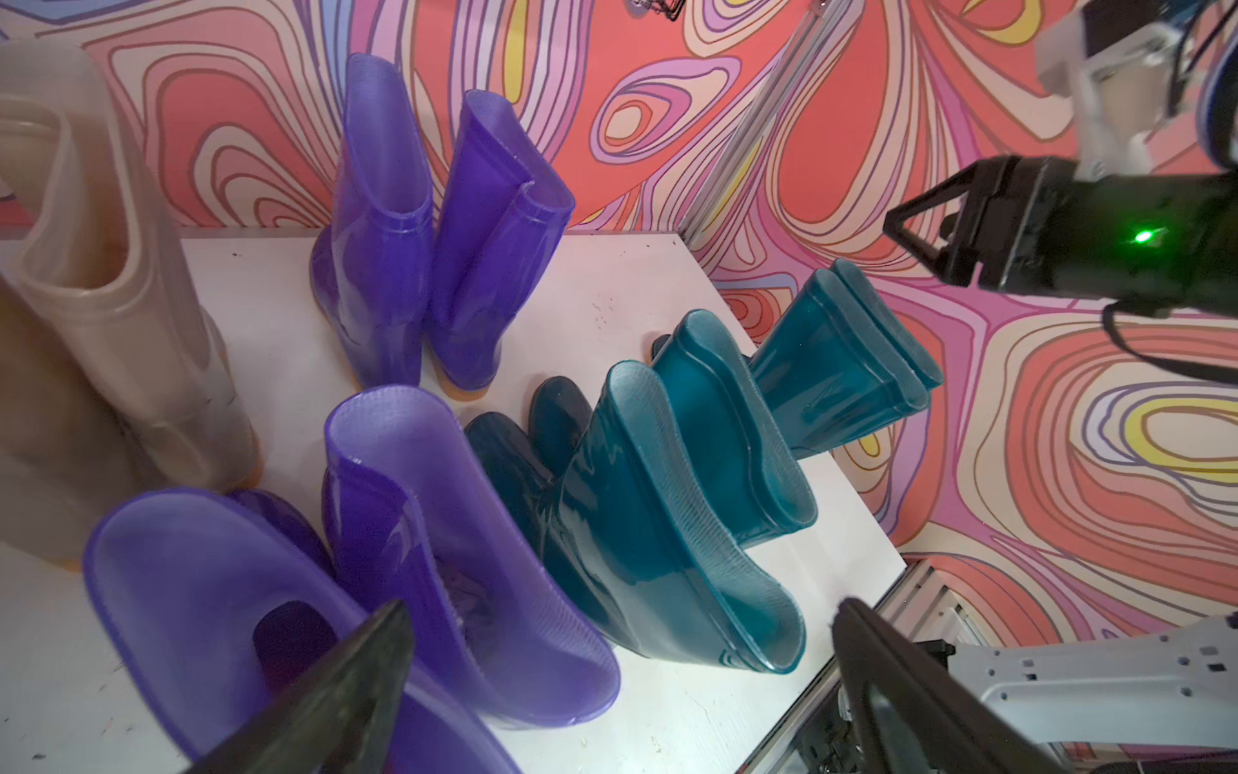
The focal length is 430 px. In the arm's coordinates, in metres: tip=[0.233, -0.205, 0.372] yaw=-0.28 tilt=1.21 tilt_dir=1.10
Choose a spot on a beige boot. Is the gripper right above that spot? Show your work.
Beige boot: at (126, 342)
Going straight down, the gripper lands at: (423, 729)
Gap right in the picture ≈ -0.184 m
Gap up in the picture ≈ 0.114 m
Picture right, in the arm's axes = (cos(yaw), sin(yaw)) = (cos(-0.28), sin(-0.28)) = (0.961, -0.276)
Picture up, in the arm's axes = (-sin(yaw), cos(yaw)) = (0.276, 0.961)
Move = gap right × picture right + gap up × picture up = -0.184 × (0.961, -0.276) + 0.114 × (0.276, 0.961) = (-0.145, 0.160) m
New position = tip + move = (0.233, -0.205) + (-0.145, 0.160) = (0.088, -0.045) m
Distance to move = √((-0.145)² + 0.160²) = 0.216 m
Lined up (within 0.02 m)? 0.216 ≥ 0.02, so no
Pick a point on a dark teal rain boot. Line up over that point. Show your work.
Dark teal rain boot: at (668, 541)
Going straight down, the gripper lands at: (423, 729)
Gap right in the picture ≈ 0.074 m
Gap up in the picture ≈ 0.062 m
Picture right, in the arm's axes = (cos(yaw), sin(yaw)) = (cos(-0.28), sin(-0.28)) = (0.961, -0.276)
Picture up, in the arm's axes = (-sin(yaw), cos(yaw)) = (0.276, 0.961)
Move = gap right × picture right + gap up × picture up = 0.074 × (0.961, -0.276) + 0.062 × (0.276, 0.961) = (0.088, 0.039) m
New position = tip + move = (0.233, -0.205) + (0.088, 0.039) = (0.321, -0.166) m
Distance to move = √(0.088² + 0.039²) = 0.096 m
Lined up before moving (within 0.02 m)? 0.096 ≥ 0.02, so no
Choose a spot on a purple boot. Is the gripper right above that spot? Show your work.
Purple boot: at (509, 205)
Going straight down, the gripper lands at: (423, 729)
Gap right in the picture ≈ -0.046 m, ignoring height (the point only appears right of the landing spot because of the viewpoint)
Gap up in the picture ≈ 0.300 m
Picture right, in the arm's axes = (cos(yaw), sin(yaw)) = (cos(-0.28), sin(-0.28)) = (0.961, -0.276)
Picture up, in the arm's axes = (-sin(yaw), cos(yaw)) = (0.276, 0.961)
Move = gap right × picture right + gap up × picture up = -0.046 × (0.961, -0.276) + 0.300 × (0.276, 0.961) = (0.039, 0.301) m
New position = tip + move = (0.233, -0.205) + (0.039, 0.301) = (0.272, 0.096) m
Distance to move = √(0.039² + 0.301²) = 0.304 m
Lined up (within 0.02 m)? 0.304 ≥ 0.02, so no
